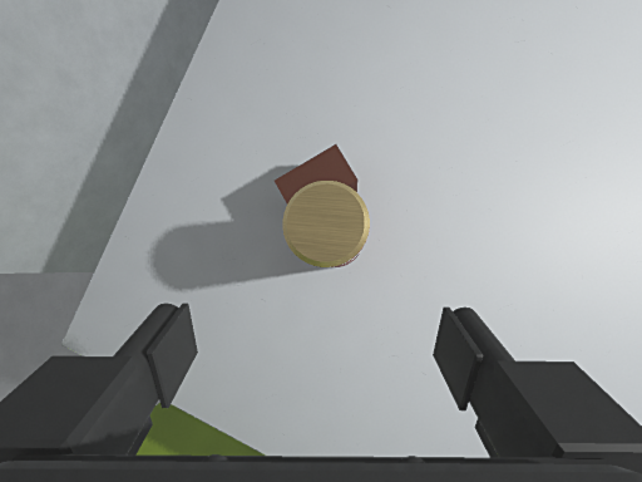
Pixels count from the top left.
Given the spot at x=48, y=84 and the can @ x=326, y=224, return the one closer to the camera.
Answer: The can @ x=326, y=224
Given the block @ x=316, y=171 and the spot at x=18, y=221, return the one closer to the camera.
Answer: The block @ x=316, y=171
Given the spot at x=620, y=193 and the spot at x=26, y=163, return the one closer to the camera.
Answer: The spot at x=620, y=193
Given the spot at x=178, y=413 and the spot at x=1, y=49, return the one closer to the camera.
Answer: The spot at x=1, y=49
Checking: how far is the spot at x=315, y=246 from my camera right now?
Answer: 21.1 cm
